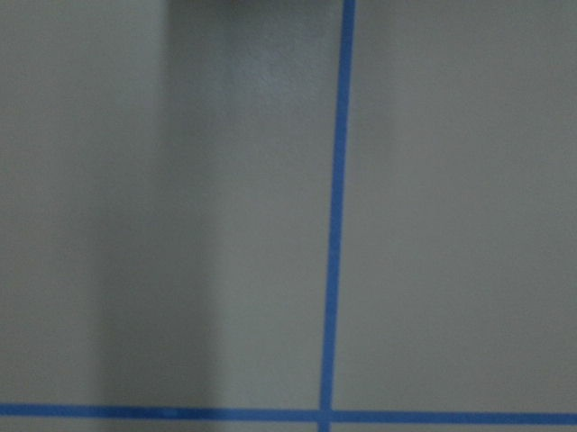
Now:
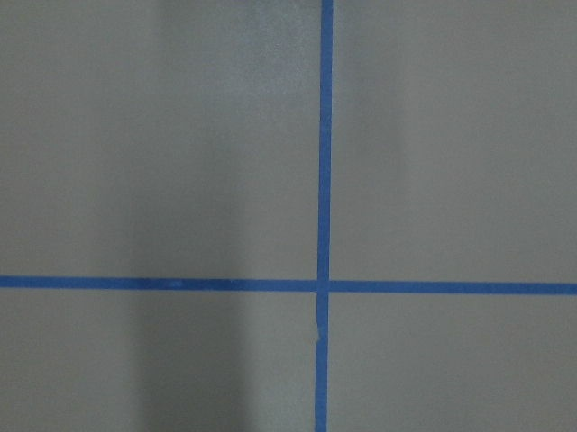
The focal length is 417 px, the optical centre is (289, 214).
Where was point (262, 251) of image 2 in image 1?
[263, 379]
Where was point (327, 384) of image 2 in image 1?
out of view
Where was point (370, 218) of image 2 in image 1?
[377, 345]
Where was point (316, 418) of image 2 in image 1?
out of view
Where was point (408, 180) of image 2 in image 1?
[417, 306]
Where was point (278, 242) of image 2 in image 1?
[279, 370]
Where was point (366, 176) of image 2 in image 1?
[374, 302]
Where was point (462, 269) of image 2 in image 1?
[467, 399]
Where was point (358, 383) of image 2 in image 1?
out of view
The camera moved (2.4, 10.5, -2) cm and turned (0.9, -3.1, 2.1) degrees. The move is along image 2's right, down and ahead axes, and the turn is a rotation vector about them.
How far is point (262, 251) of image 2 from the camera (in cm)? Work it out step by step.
Match in image 1: (263, 379)
Lens distortion: small
Without the rotation = (263, 379) rotated by (-0.9, 3.1, -2.1) degrees = (292, 387)
Shift in y = 387 - 251 = 136 px
Pixels from centre = 387 - 214 = 173 px
Depth = (focal length * move down - pixels from centre * move ahead) / shift = (417 * 10.5 - 173 * (-2)) / 136 = (4378.5 - (-346)) / 136 = 4724.5 / 136 = 34.7 cm
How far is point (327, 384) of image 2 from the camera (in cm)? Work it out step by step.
Match in image 1: out of view, so can't triangulate
Estimated depth: about 34.7 cm
